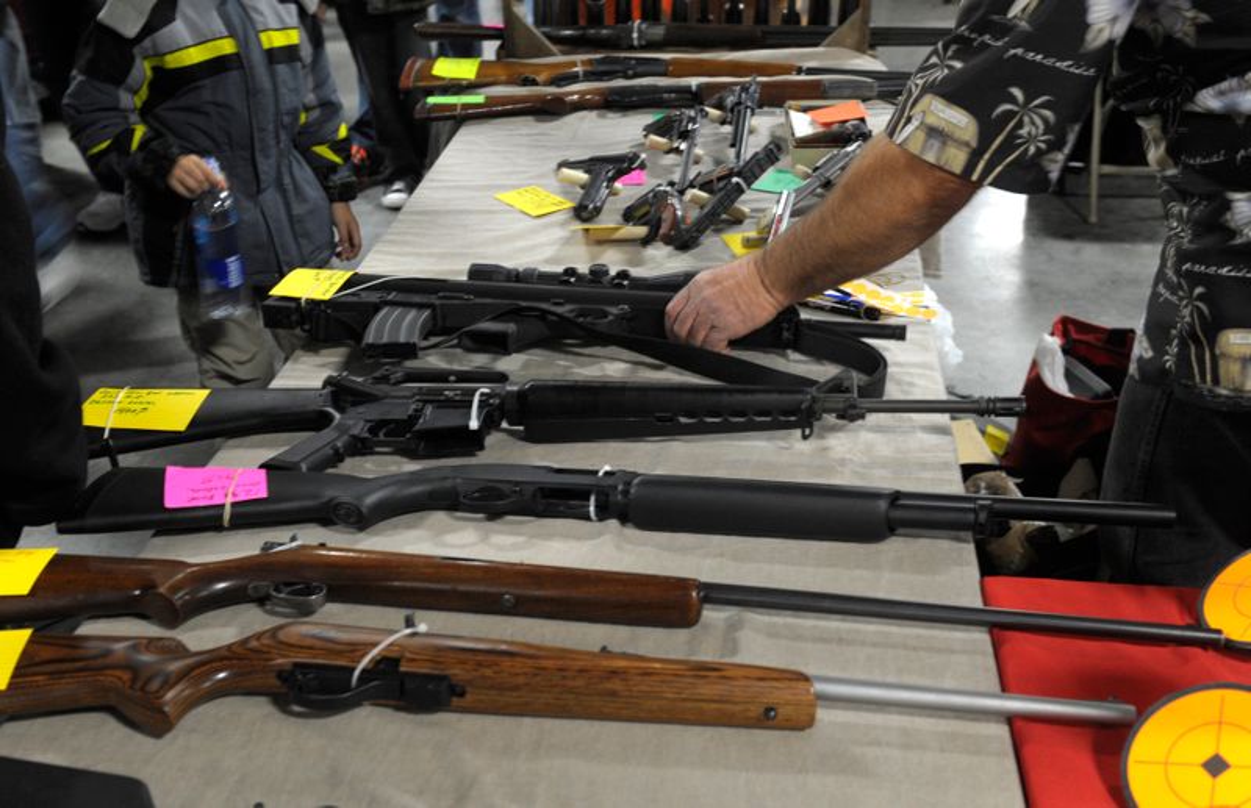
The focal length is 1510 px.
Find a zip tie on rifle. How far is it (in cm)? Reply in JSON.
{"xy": [383, 647], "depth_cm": 112.6}
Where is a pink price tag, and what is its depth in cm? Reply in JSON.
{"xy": [213, 486], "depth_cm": 132.6}
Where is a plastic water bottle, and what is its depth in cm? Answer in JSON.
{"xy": [218, 252], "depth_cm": 205.3}
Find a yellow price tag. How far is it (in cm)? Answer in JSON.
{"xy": [143, 408], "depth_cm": 145.1}
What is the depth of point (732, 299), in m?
1.508
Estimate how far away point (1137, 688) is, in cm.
116.3
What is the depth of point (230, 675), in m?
1.136
